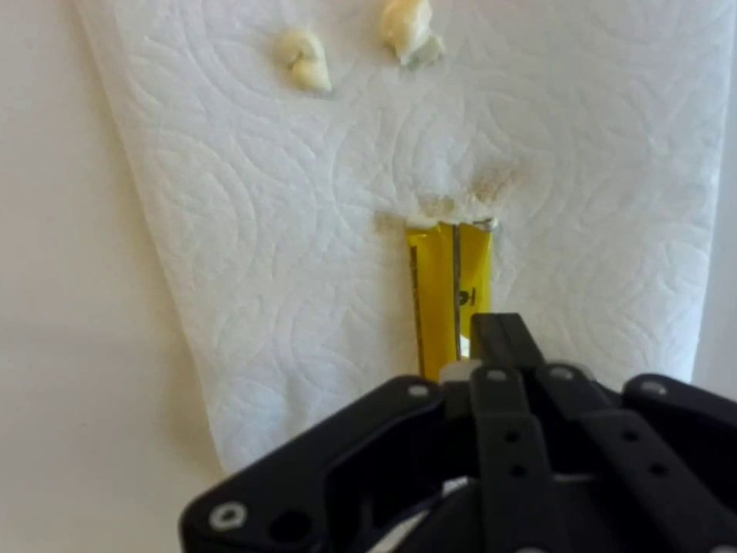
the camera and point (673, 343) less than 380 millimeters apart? yes
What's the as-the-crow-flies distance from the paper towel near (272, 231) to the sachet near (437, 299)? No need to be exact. approximately 59 millimeters
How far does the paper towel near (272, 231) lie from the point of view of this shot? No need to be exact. approximately 185 millimeters
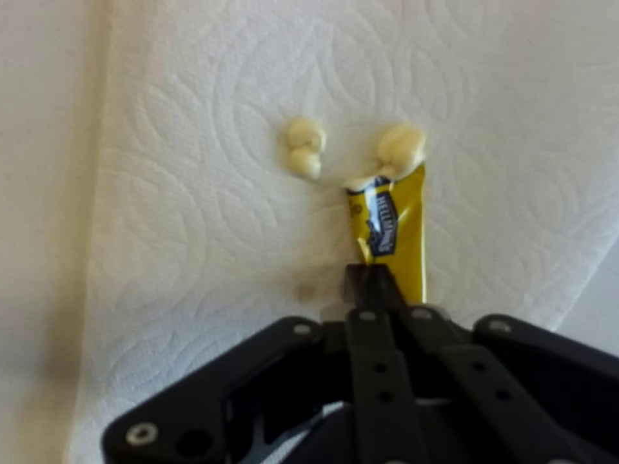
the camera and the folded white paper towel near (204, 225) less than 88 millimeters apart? no
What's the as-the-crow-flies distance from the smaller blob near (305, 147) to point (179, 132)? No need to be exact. approximately 36 millimeters
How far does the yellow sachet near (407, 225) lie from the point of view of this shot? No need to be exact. approximately 156 millimeters
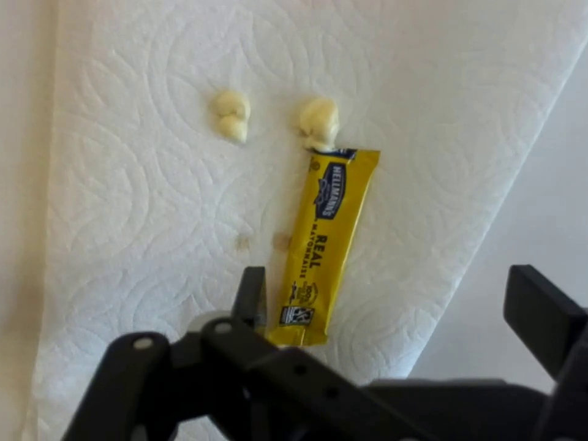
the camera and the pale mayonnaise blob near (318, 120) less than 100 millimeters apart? no
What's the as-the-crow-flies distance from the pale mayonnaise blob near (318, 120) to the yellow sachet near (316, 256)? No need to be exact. approximately 56 millimeters
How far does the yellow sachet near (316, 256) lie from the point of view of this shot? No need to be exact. approximately 181 millimeters
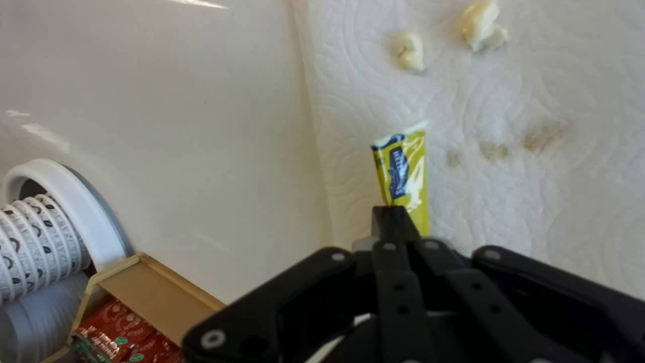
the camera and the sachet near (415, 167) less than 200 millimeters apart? yes
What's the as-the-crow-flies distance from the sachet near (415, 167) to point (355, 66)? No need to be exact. approximately 60 millimeters
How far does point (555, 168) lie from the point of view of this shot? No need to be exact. approximately 151 millimeters
